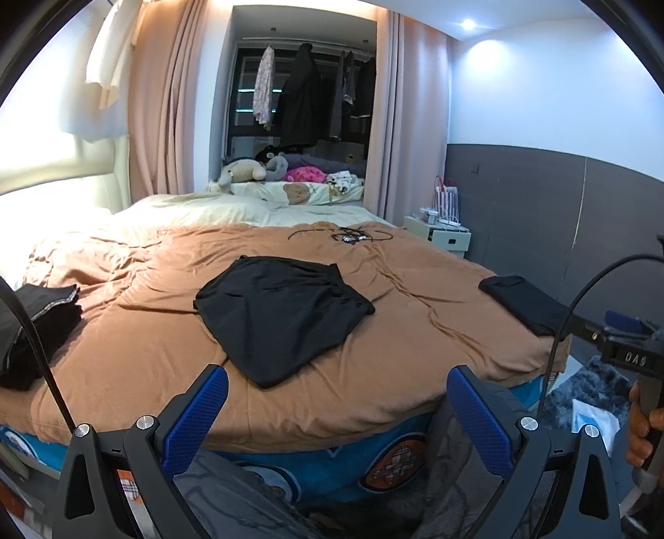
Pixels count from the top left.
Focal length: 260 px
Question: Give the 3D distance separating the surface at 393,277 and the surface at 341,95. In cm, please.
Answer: 181 cm.

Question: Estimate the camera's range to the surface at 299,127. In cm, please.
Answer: 190 cm.

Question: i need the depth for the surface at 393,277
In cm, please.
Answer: 71 cm.

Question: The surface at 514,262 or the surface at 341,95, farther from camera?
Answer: The surface at 341,95.

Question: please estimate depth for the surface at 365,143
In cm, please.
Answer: 267 cm.

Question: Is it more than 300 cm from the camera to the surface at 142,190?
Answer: No.

